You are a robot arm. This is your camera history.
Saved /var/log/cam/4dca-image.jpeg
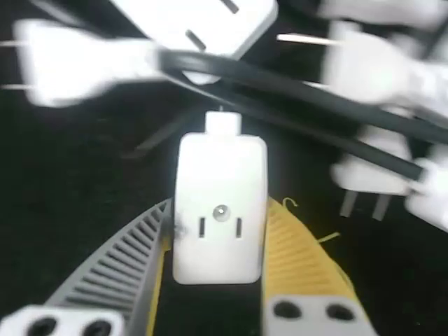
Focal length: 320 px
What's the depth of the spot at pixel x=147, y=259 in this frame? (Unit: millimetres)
97
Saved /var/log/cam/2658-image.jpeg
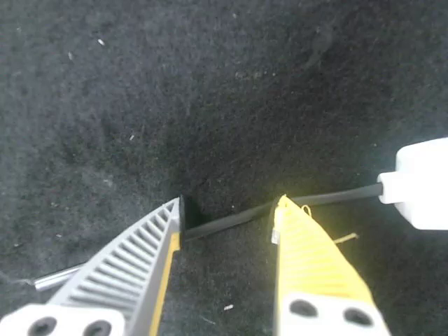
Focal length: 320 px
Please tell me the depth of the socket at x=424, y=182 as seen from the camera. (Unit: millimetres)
120
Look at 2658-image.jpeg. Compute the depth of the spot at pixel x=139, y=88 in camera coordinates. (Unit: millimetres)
137
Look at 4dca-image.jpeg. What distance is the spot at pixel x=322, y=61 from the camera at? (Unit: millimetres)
119
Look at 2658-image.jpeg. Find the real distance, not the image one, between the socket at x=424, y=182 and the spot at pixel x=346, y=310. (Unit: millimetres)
74
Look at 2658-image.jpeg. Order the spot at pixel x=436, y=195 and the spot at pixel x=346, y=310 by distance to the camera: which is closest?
spot at pixel x=346, y=310
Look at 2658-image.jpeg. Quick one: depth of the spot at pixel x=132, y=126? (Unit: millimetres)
140
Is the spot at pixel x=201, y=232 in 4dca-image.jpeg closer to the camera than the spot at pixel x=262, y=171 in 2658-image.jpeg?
yes
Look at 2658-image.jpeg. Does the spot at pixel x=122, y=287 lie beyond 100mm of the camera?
no
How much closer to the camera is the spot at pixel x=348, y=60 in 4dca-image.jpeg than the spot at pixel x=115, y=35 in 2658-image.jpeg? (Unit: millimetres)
20
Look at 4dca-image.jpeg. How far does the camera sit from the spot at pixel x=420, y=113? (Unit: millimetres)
121
